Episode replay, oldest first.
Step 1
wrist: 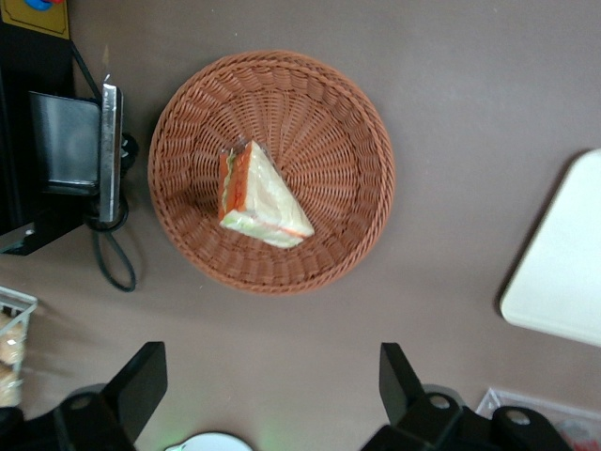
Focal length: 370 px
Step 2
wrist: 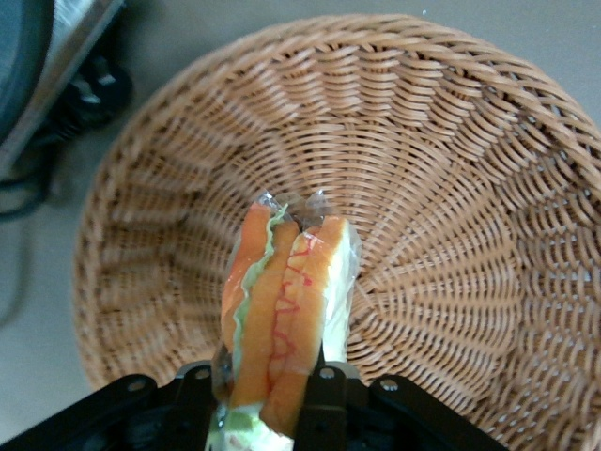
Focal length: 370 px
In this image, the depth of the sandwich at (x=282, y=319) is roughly 129 millimeters.
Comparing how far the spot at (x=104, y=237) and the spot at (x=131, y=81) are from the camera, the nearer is the spot at (x=104, y=237).
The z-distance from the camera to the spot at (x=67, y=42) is 155 millimeters.
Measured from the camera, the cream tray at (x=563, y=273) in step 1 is 521 millimeters away.
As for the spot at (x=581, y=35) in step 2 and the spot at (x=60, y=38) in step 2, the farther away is the spot at (x=581, y=35) in step 2.
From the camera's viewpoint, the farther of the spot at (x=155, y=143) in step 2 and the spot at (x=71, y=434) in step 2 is the spot at (x=155, y=143) in step 2.
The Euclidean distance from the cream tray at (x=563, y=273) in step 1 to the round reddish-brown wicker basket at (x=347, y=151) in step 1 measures 363 millimeters.
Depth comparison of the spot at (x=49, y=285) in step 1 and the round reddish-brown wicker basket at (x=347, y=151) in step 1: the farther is the spot at (x=49, y=285) in step 1.
